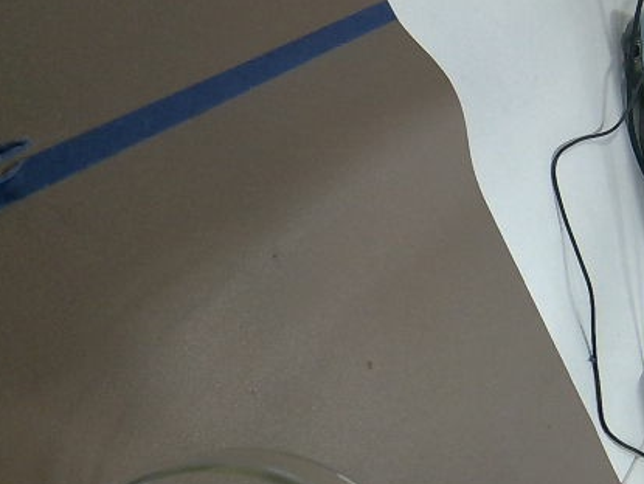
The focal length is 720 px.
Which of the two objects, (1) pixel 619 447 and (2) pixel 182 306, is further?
(1) pixel 619 447

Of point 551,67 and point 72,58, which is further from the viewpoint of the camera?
point 551,67

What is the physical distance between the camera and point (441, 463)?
0.299 m

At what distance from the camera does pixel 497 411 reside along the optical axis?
32.9cm

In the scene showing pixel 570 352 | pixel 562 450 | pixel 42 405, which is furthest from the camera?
pixel 570 352

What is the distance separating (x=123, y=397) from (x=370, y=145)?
15.3 centimetres

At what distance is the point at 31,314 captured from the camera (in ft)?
0.677

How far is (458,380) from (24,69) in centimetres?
21.1

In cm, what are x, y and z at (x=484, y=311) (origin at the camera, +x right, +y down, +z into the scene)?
(7.7, 3.3, 33.9)

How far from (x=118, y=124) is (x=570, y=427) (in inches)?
10.45

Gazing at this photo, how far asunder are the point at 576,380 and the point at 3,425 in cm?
47.2

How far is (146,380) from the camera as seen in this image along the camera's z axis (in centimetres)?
22.4

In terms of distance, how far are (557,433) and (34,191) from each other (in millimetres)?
270

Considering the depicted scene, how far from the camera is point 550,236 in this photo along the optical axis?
579 mm

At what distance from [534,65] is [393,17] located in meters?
0.315

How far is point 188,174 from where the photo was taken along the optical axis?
251 millimetres

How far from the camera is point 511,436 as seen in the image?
33.2cm

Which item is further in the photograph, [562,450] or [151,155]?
[562,450]

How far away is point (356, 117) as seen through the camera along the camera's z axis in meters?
0.311

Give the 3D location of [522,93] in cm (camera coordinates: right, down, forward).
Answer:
(16.3, -12.1, 59.4)

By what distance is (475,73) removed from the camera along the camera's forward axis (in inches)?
21.91

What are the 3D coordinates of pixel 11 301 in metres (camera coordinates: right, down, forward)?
(-0.087, 0.017, 0.204)

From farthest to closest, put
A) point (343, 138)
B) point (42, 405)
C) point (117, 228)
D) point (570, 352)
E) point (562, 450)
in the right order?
point (570, 352) → point (562, 450) → point (343, 138) → point (117, 228) → point (42, 405)
